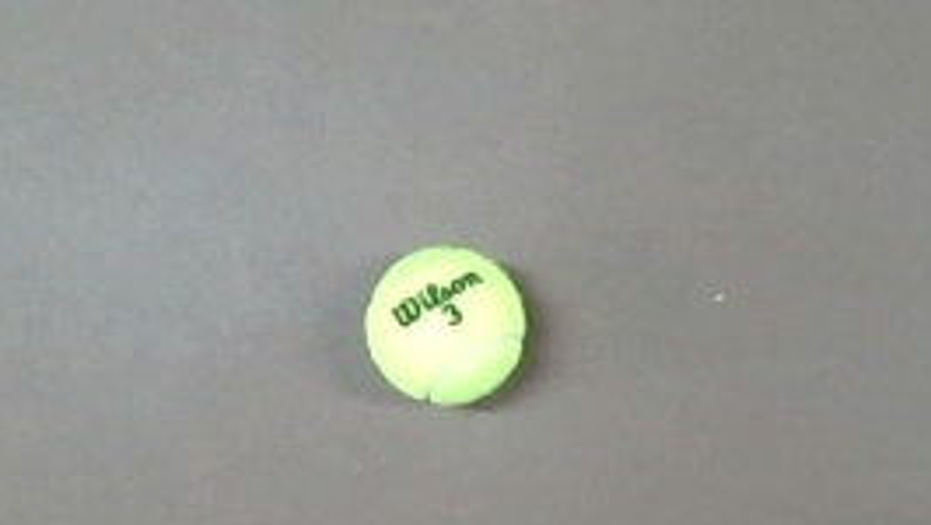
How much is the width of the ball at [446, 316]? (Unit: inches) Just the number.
2.7
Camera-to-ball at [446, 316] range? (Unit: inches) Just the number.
22.3
